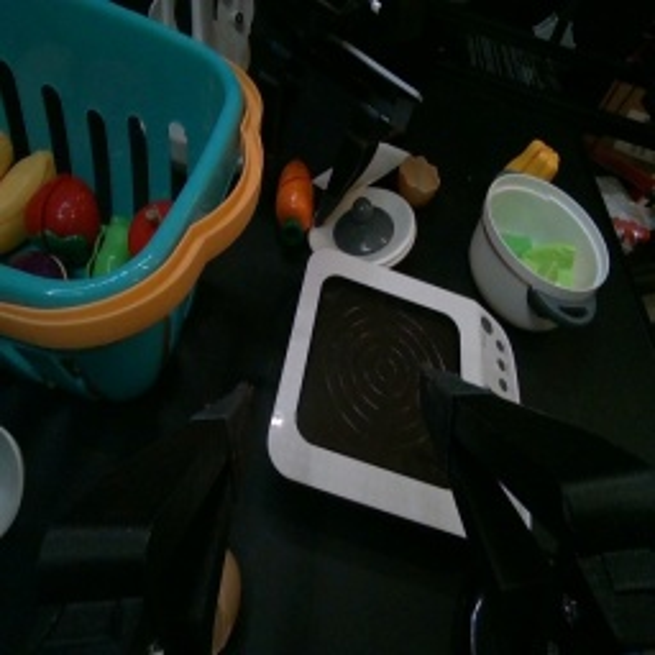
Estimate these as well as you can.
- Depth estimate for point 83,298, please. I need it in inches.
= 6.0
